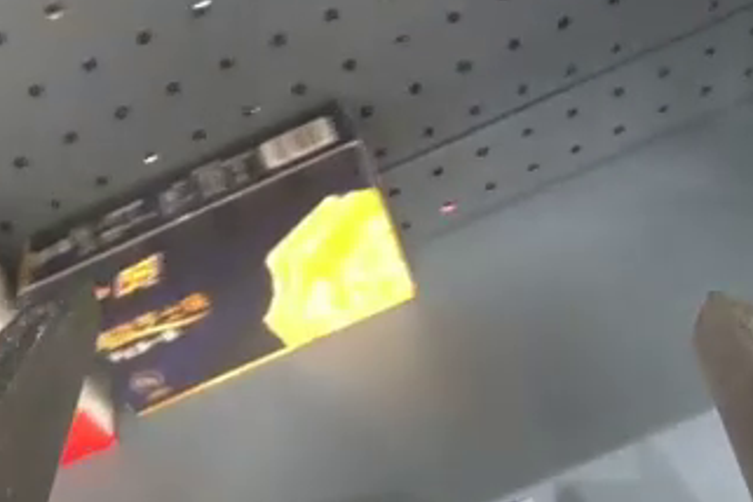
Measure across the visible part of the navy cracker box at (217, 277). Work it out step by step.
True size ≈ 10.2 cm
Endpoints: (173, 175), (254, 362)
Apparent size = √((254 − 173)² + (362 − 175)²) = 204 px
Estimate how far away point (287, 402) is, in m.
0.382
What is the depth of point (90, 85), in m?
0.307
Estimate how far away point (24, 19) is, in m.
0.281
